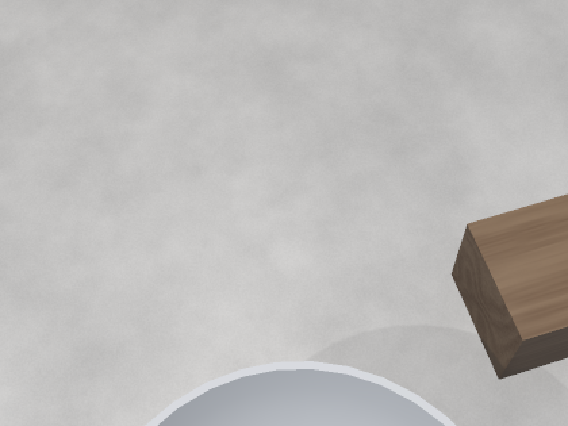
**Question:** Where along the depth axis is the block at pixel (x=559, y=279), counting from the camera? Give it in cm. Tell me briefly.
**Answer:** 30.5 cm or so.

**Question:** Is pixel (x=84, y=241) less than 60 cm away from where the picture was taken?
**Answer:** Yep

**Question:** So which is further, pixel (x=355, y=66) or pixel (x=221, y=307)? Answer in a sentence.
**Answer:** I think pixel (x=355, y=66).

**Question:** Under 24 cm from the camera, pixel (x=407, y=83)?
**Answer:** Nope

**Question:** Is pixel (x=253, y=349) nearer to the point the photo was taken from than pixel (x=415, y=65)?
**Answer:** Yep

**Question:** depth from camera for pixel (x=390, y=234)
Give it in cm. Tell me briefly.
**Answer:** 37.2 cm, roughly.

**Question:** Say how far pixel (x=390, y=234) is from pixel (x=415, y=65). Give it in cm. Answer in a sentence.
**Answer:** It comes to 10.1 cm.

